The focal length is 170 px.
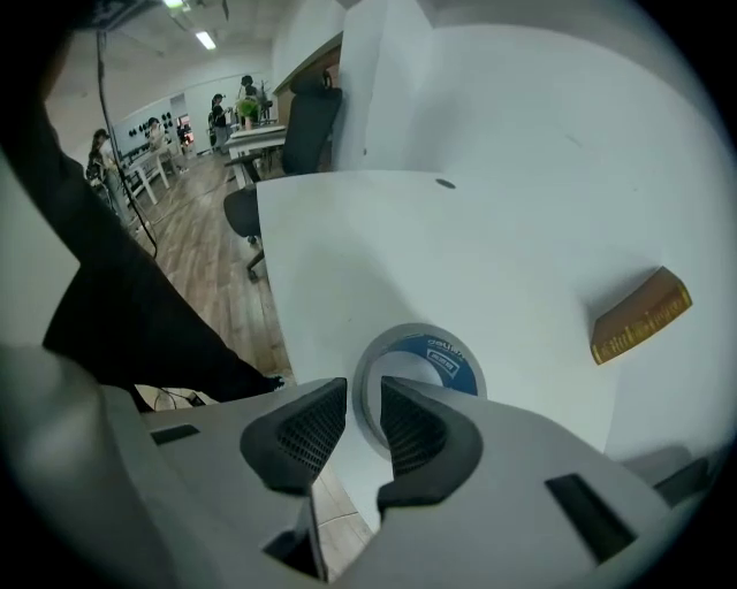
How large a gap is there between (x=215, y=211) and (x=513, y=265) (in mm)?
2415

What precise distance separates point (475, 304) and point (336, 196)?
30.4 centimetres

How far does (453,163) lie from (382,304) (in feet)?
1.935

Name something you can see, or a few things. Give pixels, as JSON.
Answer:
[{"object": "blue label", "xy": [435, 354]}, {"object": "book", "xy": [641, 315]}]

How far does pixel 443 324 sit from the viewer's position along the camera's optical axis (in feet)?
0.615

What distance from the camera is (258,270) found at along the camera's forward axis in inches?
43.39

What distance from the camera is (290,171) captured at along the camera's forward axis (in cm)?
86.1

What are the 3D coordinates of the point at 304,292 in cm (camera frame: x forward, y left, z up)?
(18.8, 7.1, -0.1)

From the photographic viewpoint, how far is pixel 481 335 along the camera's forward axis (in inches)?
7.20

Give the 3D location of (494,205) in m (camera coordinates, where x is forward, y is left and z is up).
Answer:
(0.422, -0.376, 0.259)

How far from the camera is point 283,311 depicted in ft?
0.566

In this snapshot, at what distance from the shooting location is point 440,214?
327 millimetres

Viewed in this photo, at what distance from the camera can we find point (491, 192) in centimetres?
41.4

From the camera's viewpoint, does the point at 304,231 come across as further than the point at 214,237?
No

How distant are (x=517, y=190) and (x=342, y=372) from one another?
1.919 ft

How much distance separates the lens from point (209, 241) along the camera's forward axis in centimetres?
120.3

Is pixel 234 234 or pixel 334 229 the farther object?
pixel 234 234

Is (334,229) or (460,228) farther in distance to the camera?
(460,228)
